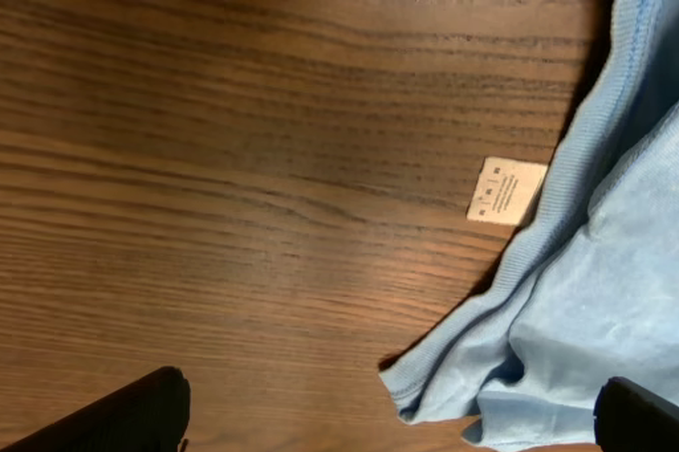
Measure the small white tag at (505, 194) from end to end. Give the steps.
Physical size ≈ 2.6 cm
Endpoints: (496, 223), (517, 160)
Size in pixels = √((517 - 496)² + (223 - 160)²) = 66 px
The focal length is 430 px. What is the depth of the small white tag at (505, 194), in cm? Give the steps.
Depth = focal length × physical size / size in pixels = 430 × 2.6 / 66 = 16.9 cm
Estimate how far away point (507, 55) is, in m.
0.133
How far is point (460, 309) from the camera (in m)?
0.193
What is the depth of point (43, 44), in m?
0.121
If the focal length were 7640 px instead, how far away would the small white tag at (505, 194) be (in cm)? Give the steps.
Depth = focal length × physical size / size in pixels = 7640 × 2.6 / 66 = 301.0 cm
